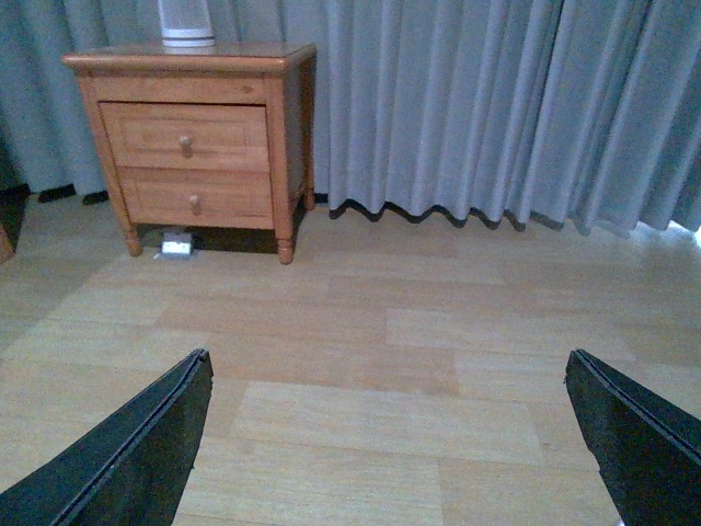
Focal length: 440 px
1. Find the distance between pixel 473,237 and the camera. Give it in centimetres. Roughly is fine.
133
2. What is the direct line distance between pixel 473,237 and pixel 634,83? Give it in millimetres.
556
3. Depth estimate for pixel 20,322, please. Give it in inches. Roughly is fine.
38
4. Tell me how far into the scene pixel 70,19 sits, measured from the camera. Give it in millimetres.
1092
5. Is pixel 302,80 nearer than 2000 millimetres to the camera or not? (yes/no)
Yes.
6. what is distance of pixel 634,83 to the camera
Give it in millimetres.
1082
